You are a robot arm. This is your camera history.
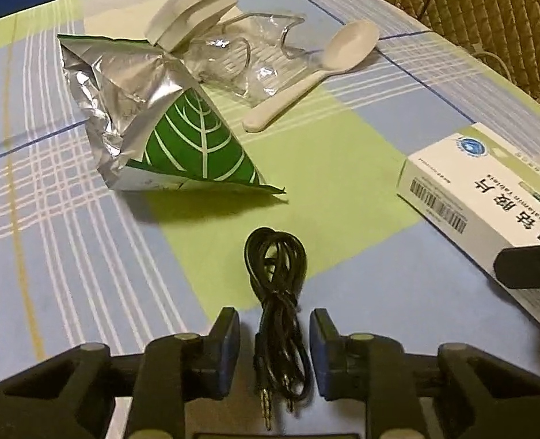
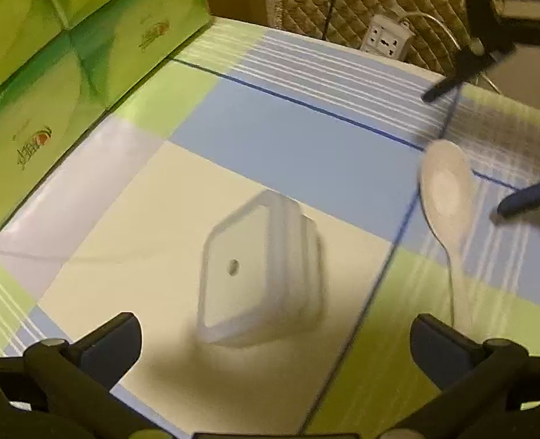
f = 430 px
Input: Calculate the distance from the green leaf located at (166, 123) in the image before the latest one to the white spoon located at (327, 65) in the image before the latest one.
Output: ~16.6 cm
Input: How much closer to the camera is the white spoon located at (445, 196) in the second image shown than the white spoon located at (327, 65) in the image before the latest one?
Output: 7.2 cm
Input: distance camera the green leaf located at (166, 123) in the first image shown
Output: ~19.8 cm
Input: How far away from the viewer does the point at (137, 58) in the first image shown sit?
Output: ~23.2 cm
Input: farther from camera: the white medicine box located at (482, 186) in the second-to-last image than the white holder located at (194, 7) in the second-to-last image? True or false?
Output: false
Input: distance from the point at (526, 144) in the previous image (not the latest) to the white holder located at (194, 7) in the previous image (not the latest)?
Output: ~25.5 cm
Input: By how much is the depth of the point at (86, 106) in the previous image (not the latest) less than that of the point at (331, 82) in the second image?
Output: 7.0 cm
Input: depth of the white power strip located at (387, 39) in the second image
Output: ~65.2 cm
